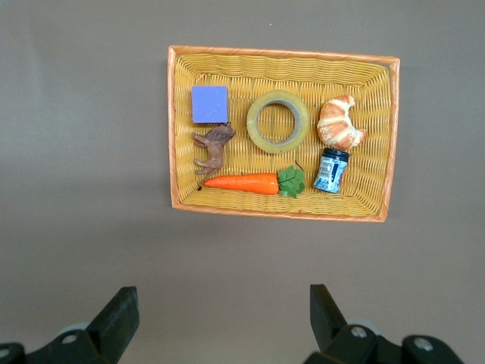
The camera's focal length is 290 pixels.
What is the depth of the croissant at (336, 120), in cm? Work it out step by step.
Physical span ~ 9.3 cm
Edge pixels: (329, 100), (348, 148)
Apparent span = sqrt((348 - 329)**2 + (148 - 100)**2) = 52 px
Distance from the camera = focal length * physical span / apparent span = 290 * 9.3 / 52 = 51.9 cm
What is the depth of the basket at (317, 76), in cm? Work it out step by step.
Physical span ~ 39.2 cm
Edge pixels: (169, 128), (396, 139)
Apparent span = sqrt((396 - 169)**2 + (139 - 128)**2) = 227 px
Distance from the camera = focal length * physical span / apparent span = 290 * 39.2 / 227 = 50.1 cm
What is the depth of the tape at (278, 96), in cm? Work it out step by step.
Physical span ~ 10.8 cm
Edge pixels: (277, 90), (277, 152)
Apparent span = 152 - 90 = 62 px
Distance from the camera = focal length * physical span / apparent span = 290 * 10.8 / 62 = 50.5 cm
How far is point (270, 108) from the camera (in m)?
0.561
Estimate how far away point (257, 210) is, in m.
0.534
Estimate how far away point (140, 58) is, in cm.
55.7
